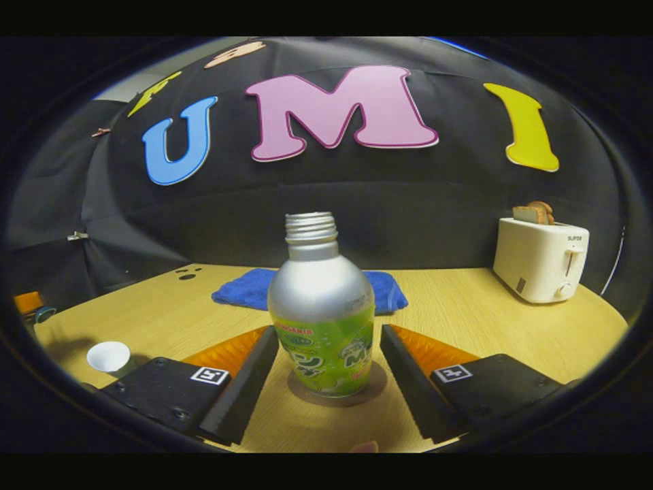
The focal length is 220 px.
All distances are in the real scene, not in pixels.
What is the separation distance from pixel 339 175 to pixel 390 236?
0.523 feet

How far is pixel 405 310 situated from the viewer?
0.873 ft

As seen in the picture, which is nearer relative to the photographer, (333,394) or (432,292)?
(333,394)

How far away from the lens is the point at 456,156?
0.976 ft

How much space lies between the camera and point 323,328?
0.340 ft

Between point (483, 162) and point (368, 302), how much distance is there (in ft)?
1.228

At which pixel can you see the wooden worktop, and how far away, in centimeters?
(469, 313), 22.9 centimeters

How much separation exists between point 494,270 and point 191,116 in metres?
0.779

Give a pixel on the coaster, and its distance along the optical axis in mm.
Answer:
(337, 401), 132 mm

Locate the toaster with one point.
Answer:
(540,259)

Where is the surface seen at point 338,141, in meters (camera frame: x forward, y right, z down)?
(0.336, 0.021, -0.205)

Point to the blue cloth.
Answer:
[250,290]

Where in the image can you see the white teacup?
[109, 356]

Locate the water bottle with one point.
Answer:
(322, 314)

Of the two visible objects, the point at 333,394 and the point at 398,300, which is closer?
the point at 333,394

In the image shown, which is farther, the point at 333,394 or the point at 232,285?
the point at 232,285

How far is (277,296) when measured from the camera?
11.2 centimetres

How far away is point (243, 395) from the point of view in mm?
69

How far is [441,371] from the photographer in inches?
2.79

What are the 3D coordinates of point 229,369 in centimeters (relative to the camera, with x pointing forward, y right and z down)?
(8.5, -5.0, 7.2)

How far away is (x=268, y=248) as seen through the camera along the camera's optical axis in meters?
0.470

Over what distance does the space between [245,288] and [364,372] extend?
0.289 m

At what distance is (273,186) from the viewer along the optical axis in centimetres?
40.1
